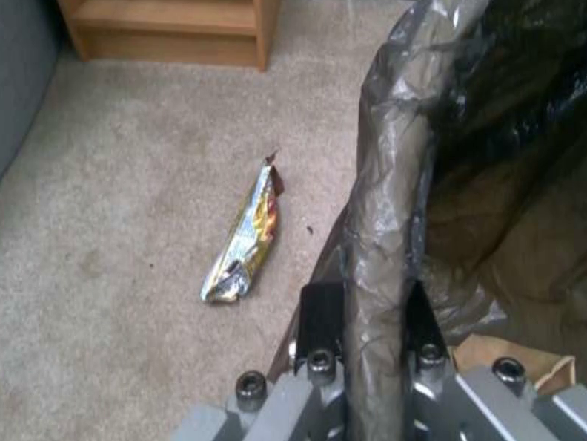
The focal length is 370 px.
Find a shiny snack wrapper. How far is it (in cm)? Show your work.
Pixel: (229, 279)
Opposite edges: (218, 301), (280, 178)
Size in the image = sqrt((280 - 218)^2 + (301 - 178)^2) = 138 px
Actual size: about 18.4 cm
Distance = focal length * actual size / size in the image = 370 * 18.4 / 138 = 49.3 cm
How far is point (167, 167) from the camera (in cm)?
59.3
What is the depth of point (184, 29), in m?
0.73
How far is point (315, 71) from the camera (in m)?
0.76
